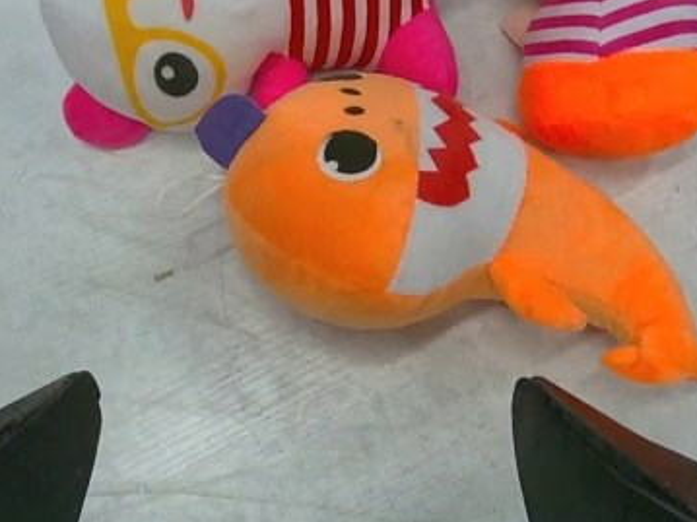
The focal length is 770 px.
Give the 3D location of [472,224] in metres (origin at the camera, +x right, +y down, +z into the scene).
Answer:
(0.049, -0.014, 0.306)

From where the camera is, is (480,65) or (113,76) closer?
(113,76)

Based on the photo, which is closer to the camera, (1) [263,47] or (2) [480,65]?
(1) [263,47]

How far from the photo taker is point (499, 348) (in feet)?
1.204

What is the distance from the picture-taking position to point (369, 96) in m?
0.315

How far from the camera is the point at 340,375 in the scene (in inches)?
14.30

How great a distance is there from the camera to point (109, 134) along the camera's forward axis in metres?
0.382

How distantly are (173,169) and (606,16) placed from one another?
215 millimetres

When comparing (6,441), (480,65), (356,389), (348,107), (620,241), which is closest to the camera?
(6,441)

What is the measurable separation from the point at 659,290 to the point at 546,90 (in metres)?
0.102

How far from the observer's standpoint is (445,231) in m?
0.296

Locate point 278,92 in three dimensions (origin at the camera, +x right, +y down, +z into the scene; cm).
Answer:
(-3.3, -7.9, 36.3)

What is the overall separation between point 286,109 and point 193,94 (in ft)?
0.204

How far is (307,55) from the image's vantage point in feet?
1.193

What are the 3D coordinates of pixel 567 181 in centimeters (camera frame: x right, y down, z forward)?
(9.5, -3.4, 33.4)

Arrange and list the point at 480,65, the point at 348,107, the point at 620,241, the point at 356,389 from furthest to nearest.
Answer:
the point at 480,65
the point at 356,389
the point at 620,241
the point at 348,107

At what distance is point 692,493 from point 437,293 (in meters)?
0.213

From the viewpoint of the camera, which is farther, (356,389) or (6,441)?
(356,389)

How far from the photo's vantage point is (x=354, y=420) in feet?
1.174

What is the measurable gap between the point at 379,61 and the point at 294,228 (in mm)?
126

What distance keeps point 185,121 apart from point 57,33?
0.219ft

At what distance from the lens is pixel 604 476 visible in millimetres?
99

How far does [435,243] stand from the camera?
0.293 meters
